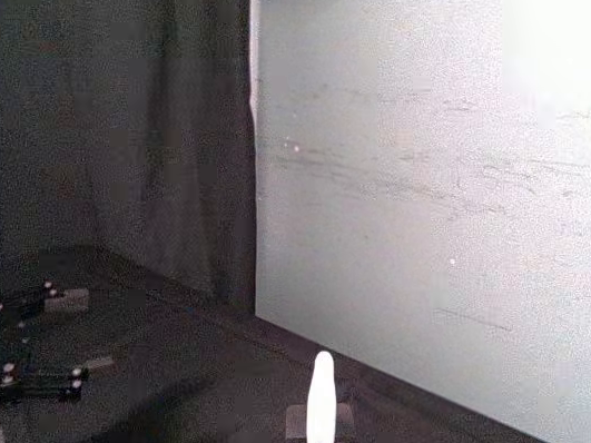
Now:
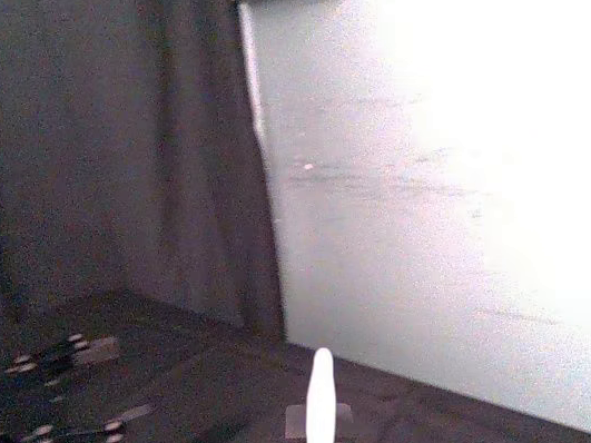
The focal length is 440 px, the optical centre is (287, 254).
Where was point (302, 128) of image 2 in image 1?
[295, 110]
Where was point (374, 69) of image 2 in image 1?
[373, 62]
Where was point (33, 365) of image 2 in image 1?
[4, 306]
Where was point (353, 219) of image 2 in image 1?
[333, 206]
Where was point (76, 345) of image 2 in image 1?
[49, 292]
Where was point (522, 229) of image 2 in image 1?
[490, 237]
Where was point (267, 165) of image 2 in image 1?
[256, 141]
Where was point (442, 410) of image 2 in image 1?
[391, 393]
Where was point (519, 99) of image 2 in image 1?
[505, 113]
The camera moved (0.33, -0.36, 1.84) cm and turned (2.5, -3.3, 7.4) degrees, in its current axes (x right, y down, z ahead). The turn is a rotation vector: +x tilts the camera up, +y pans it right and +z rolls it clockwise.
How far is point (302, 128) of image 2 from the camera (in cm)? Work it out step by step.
In image 1: (295, 110)
Lens distortion: small
With the camera's turn undone = (295, 110) rotated by (-2.5, 3.3, -7.4) degrees = (303, 129)
Shift in x = 303 - 302 = 1 px, too small to triangulate
Depth ≈ 81.8 cm
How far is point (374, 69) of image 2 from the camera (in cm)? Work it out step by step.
In image 1: (373, 62)
Lens distortion: small
With the camera's turn undone = (373, 62) rotated by (-2.5, 3.3, -7.4) degrees = (374, 71)
Shift in y = 71 - 69 = 2 px, too small to triangulate
Depth ≈ 70.2 cm
